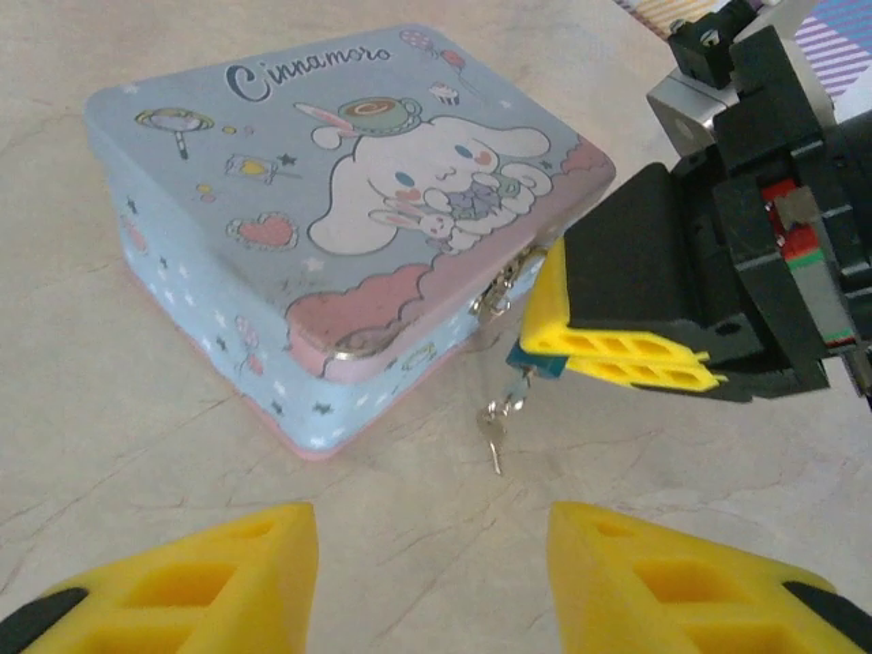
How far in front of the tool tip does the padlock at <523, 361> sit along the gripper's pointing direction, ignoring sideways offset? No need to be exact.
0.10 m

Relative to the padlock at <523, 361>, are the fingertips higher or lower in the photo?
lower

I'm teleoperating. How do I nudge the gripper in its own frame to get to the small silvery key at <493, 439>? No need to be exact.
0.03 m right, then 0.07 m down, then 0.11 m forward

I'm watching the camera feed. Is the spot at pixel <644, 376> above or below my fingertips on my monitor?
above

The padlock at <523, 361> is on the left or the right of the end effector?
right

